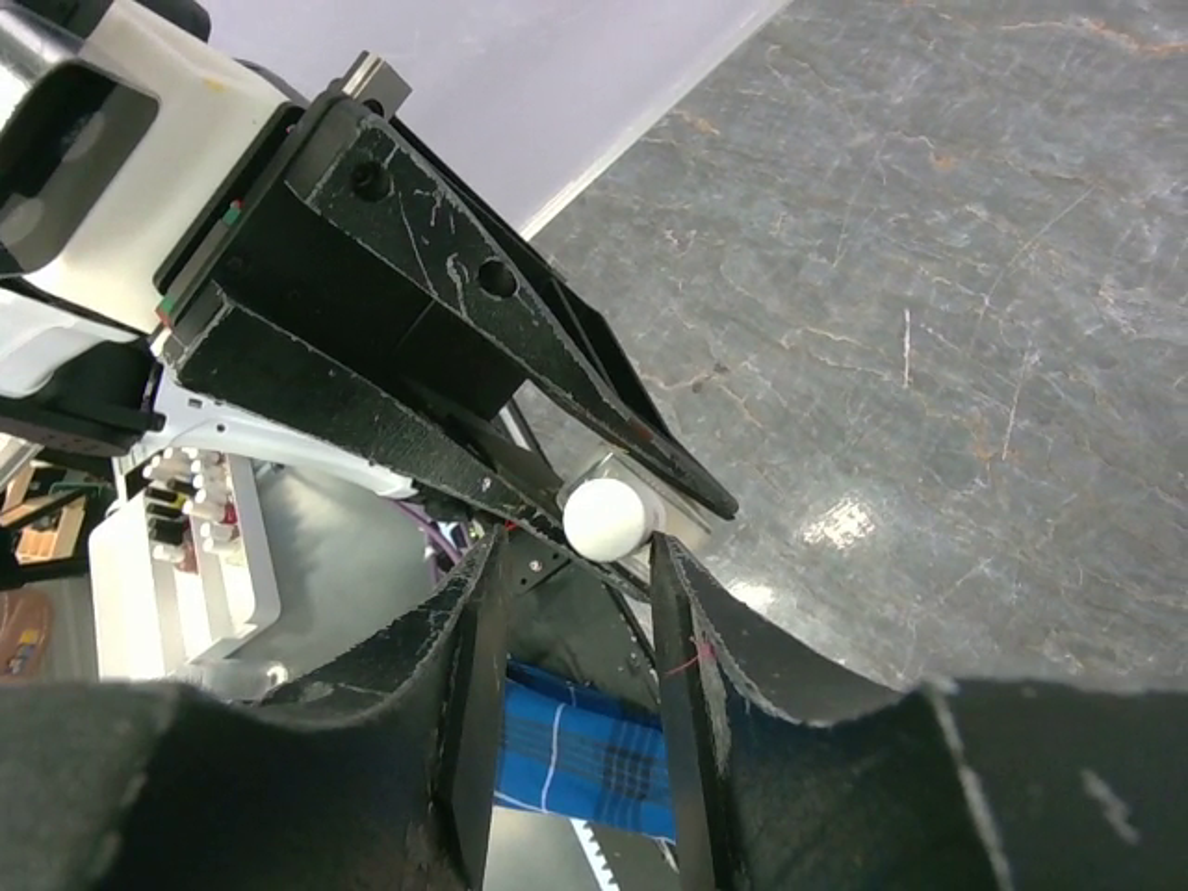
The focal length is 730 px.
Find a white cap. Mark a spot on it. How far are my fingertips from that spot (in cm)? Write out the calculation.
Where the fingertips would meet: pixel (581, 548), depth ≈ 14.9 cm
White cap: pixel (613, 518), depth ≈ 14.3 cm
Ahead = object depth - fingertip depth = 14.3 - 14.9 = -0.6 cm
Right of the fingertips ≈ 0.6 cm
Down from the fingertips ≈ -0.7 cm
Total distance = √(ahead² + right² + down²) = √((-0.6)² + 0.6² + (-0.7)²) = 1.1 cm
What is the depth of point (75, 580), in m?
2.447
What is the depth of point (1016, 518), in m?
0.510
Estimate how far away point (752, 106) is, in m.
0.719
